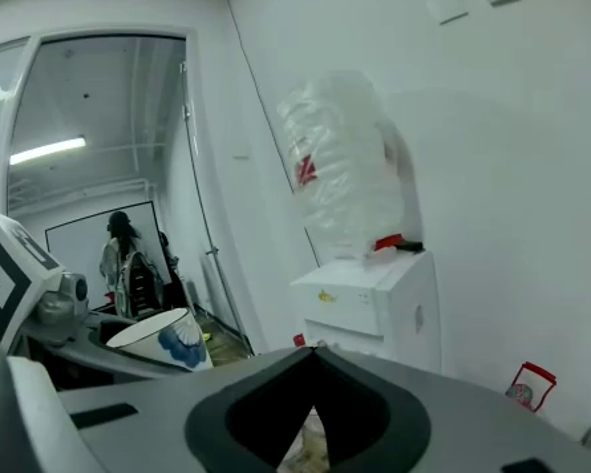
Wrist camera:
**Estimate how far the surface at [157, 129] lies from the cup @ [161, 336] in the physical scene. Answer in meters.**
3.894 meters

**At what distance from the camera does the cup @ [161, 336] appear? Answer in meters.**
0.114 meters

**What is the distance between the camera and the surface at [341, 152]? Answer in meters.**
0.381 meters

**The surface at [442, 125] nearer to the lens than the surface at [157, 129]? Reply YES or NO.**
YES

**Estimate, in the real 3D scene, the distance from the surface at [433, 243] to the surface at [272, 267]. Answer in meters.**
0.739 meters

**the surface at [433, 243] or the surface at [450, 174] nearer to camera**
The surface at [450, 174]

**Could you figure out which of the surface at [272, 267] and the surface at [276, 97] is farther away?**
The surface at [272, 267]

**Straight-line distance, the surface at [442, 125] to the surface at [450, 174]? Answer in meters.**
0.128 meters

